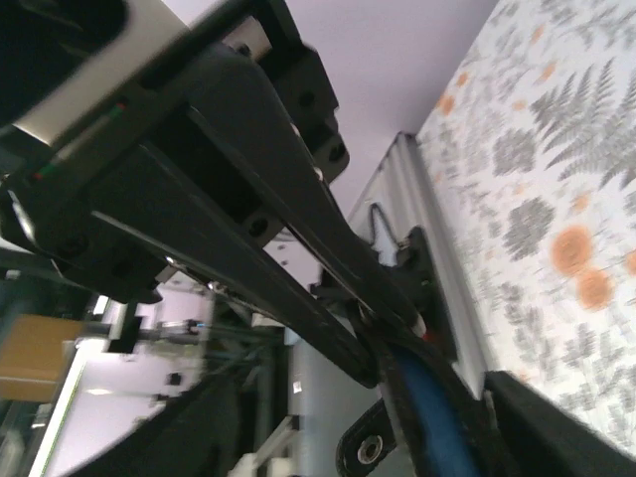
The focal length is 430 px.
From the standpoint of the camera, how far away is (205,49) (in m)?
0.126

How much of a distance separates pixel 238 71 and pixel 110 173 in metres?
0.040

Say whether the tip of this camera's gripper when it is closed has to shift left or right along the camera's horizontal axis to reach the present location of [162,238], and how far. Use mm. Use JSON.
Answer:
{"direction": "left", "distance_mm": 46}

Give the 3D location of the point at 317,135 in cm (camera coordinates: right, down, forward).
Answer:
(0.0, -3.8, 15.7)

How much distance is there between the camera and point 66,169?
0.113 metres

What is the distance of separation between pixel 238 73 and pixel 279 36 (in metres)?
0.037

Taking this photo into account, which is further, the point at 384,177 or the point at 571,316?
the point at 384,177

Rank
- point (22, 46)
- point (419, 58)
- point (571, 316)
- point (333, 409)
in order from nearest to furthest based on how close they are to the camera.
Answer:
point (22, 46), point (571, 316), point (419, 58), point (333, 409)

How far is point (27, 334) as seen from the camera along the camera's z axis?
4.208 metres

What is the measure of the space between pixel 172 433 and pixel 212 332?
13.179ft

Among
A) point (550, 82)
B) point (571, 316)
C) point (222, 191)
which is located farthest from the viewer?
point (550, 82)

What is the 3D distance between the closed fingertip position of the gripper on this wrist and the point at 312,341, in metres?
0.016

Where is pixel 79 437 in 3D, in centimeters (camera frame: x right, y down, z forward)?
(-186.6, 157.1, 349.3)

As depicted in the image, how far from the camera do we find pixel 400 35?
58.6 centimetres

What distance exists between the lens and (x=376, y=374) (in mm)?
95

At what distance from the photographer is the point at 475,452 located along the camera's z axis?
0.068 metres

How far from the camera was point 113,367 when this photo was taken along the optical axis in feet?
12.185

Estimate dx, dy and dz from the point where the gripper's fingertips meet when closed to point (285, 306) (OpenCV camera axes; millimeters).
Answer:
(-17, -19, 3)

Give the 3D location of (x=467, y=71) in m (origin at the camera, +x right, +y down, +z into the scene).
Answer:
(0.199, -0.223, 0.552)

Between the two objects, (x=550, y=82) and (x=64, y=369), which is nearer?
(x=550, y=82)

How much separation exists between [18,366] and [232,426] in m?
4.852

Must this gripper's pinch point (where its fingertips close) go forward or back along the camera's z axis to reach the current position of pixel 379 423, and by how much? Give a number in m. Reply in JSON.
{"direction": "forward", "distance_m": 0.023}

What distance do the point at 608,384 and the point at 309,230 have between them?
292mm

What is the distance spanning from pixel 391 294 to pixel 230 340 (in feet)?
13.129

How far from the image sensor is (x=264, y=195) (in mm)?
104

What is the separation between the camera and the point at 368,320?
0.104 metres

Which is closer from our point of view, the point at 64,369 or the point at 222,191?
the point at 222,191
